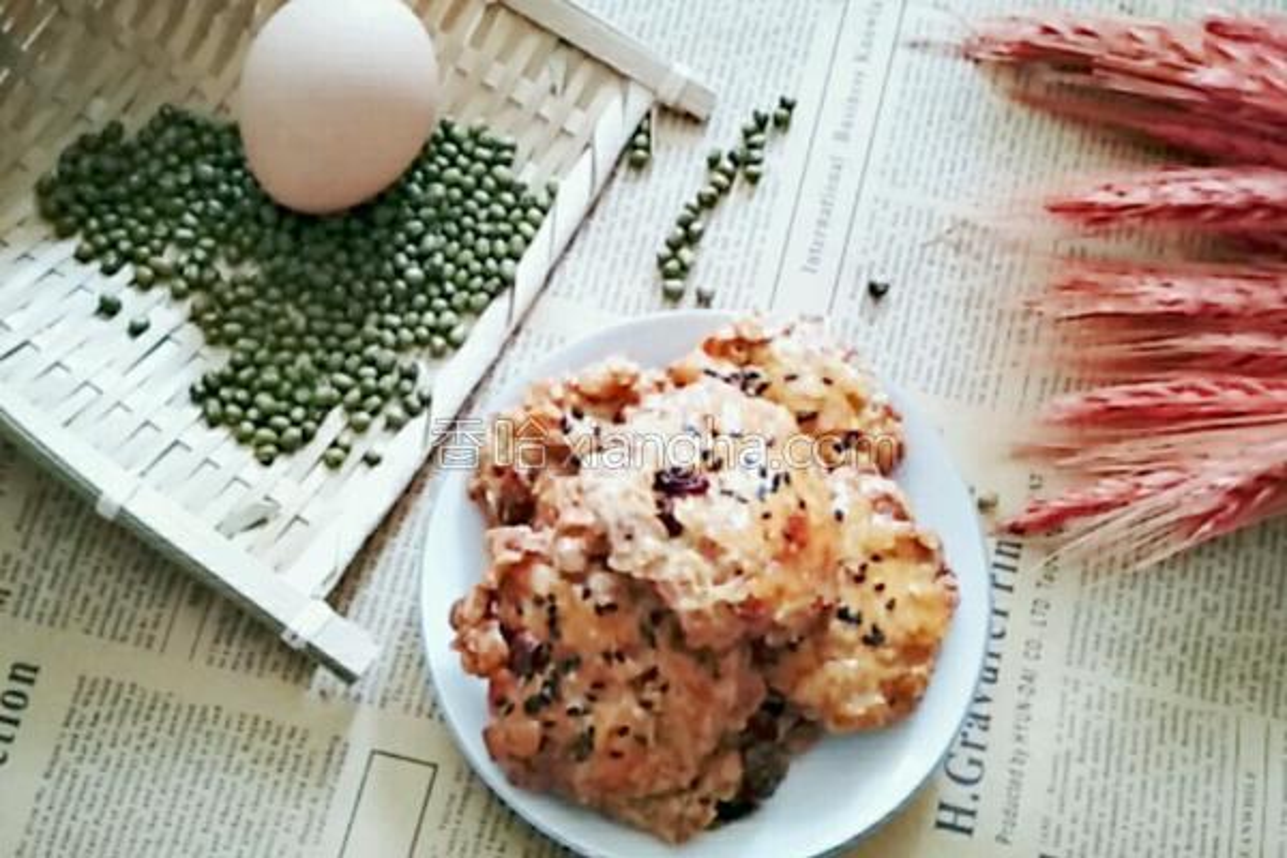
Depth estimate for the pink wheat stalk @ (1090, 500), please. Report lengths in centimetres.
Answer: 69.6
How far is the pile of mung beans @ (299, 269) from me, looking through this camera, in centimetres?
Answer: 72.7
What distance is the spot at (1200, 153) from the camera at, in centimetres?
Answer: 75.4
40 cm — is the spot at (363, 112) closer than that to the camera?
Answer: no
please estimate depth for the spot at (1049, 717)
Report lengths in centimetres.
Answer: 69.3
Tell me if the spot at (625, 200) is beyond 200 cm from the camera.
Answer: no
